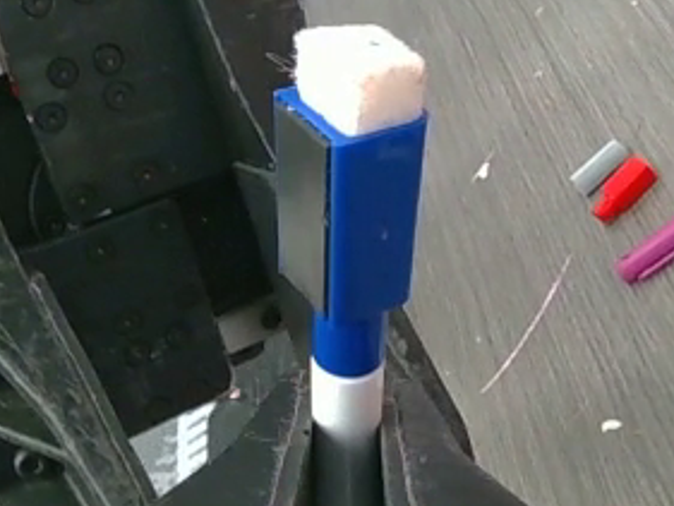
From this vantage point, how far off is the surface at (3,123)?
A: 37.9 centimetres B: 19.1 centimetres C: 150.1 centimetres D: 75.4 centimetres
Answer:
B
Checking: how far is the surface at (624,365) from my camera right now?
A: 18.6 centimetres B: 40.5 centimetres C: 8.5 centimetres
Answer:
B
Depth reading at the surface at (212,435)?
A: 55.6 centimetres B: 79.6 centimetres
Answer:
A
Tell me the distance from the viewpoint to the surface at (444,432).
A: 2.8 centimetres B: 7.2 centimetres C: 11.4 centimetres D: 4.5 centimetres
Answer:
C
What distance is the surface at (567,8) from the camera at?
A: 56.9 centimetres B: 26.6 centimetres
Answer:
A
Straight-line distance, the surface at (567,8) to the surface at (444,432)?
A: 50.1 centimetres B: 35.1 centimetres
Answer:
A
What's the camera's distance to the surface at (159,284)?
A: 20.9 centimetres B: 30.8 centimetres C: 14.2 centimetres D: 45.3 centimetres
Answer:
A
